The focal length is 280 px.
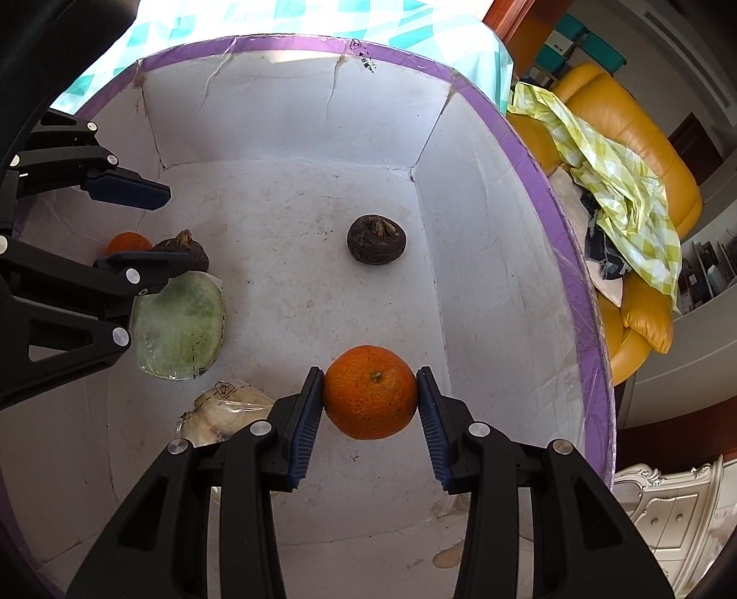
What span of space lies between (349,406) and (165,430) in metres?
0.122

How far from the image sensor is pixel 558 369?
0.321ft

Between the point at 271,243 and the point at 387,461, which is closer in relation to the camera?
the point at 387,461

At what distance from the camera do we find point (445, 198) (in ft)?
0.634

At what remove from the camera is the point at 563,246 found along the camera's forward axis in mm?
102

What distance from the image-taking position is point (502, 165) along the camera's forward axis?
134 millimetres

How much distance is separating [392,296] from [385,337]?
0.101ft

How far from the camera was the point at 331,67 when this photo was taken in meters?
0.152

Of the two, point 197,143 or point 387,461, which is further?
point 197,143

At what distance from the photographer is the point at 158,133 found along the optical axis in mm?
152

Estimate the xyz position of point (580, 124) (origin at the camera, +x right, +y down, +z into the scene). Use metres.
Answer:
(0.631, -0.544, 0.540)

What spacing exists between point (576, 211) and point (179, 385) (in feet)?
3.226

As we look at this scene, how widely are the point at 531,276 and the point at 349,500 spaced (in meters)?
0.158

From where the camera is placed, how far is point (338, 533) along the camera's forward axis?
129mm

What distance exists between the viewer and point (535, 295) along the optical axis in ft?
0.383

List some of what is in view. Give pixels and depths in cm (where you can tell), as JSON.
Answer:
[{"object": "larger orange", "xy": [371, 392], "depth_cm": 10.1}, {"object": "yellow sofa", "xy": [645, 295]}, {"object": "purple-rimmed box walls", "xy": [548, 196], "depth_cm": 10.8}]

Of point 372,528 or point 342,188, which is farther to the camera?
point 342,188

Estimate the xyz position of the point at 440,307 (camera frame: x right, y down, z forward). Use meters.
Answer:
(0.050, 0.001, 0.200)
